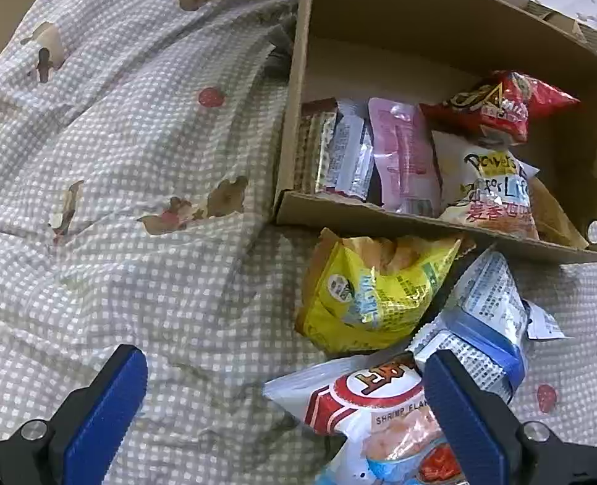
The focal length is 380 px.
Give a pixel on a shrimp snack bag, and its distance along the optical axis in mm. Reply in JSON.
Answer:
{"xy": [379, 438], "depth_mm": 155}

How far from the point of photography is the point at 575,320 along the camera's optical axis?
265 mm

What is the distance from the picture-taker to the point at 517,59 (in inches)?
10.80

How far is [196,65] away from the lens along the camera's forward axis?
0.307 meters

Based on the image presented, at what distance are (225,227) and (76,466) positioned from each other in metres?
0.192

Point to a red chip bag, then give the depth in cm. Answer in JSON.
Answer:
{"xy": [503, 96], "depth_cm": 23.4}

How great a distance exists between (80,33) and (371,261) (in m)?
0.334

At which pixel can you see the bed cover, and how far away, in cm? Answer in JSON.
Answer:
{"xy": [109, 235], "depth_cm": 23.2}

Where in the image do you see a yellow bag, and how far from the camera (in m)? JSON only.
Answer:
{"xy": [374, 292], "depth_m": 0.182}

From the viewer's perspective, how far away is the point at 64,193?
0.801 feet

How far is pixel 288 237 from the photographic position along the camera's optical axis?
0.256 meters

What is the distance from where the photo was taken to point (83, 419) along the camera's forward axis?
0.069m

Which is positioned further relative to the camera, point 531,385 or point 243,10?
point 243,10

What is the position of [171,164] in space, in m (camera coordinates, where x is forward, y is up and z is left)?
(0.266, 0.058, 0.093)

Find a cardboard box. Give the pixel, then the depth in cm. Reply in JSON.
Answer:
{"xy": [404, 12], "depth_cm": 25.3}

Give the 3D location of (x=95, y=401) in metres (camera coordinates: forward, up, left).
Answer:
(0.076, -0.038, 0.048)

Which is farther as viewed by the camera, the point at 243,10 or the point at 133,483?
the point at 243,10

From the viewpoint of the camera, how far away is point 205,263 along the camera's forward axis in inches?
8.79

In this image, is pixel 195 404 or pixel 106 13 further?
pixel 106 13

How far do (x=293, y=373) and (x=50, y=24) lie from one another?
1.194 ft

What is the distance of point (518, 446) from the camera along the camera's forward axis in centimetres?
6.4

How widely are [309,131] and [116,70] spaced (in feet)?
0.616
